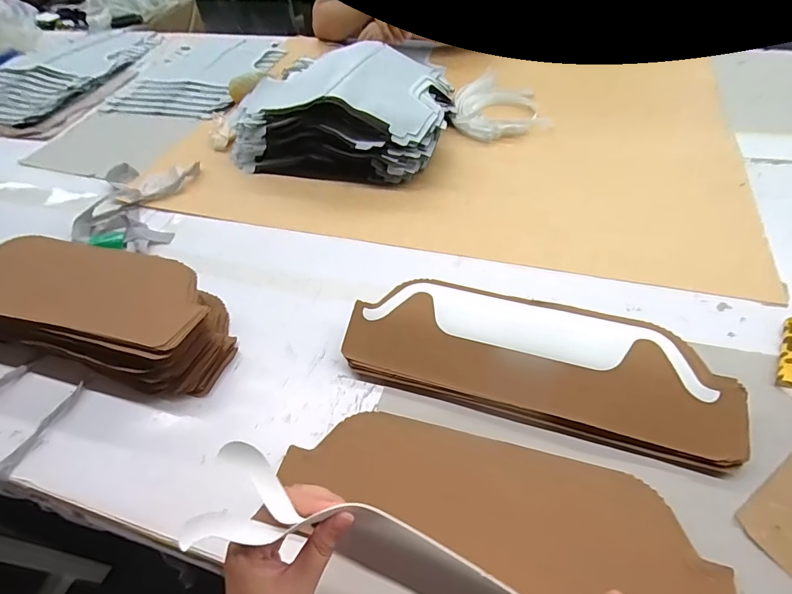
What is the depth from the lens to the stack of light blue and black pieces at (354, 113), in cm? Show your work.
Opposite edges: (239, 104), (447, 124)
Physical size across the view ≈ 40.9 cm
Size in the image = sqrt((447 - 239)^2 + (124 - 104)^2) = 209 px
Focal length ≈ 420 px
Distance from the camera = focal length * physical size / size in the image = 420 * 40.9 / 209 = 82.2 cm
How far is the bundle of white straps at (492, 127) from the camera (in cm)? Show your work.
Opposite edges: (450, 120), (547, 121)
Physical size across the view ≈ 20.4 cm
Size in the image = sqrt((547 - 450)^2 + (121 - 120)^2) = 97 px
Distance from the camera = focal length * physical size / size in the image = 420 * 20.4 / 97 = 88.3 cm
